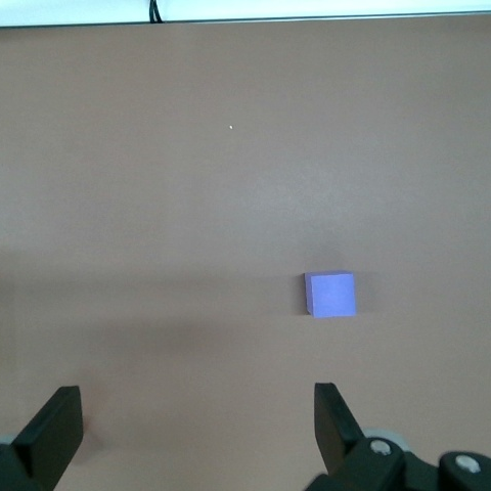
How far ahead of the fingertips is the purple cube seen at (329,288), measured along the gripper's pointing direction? 389 mm
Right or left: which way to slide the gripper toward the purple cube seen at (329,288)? right
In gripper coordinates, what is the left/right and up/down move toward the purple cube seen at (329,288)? right: 162 mm; down: 45 mm
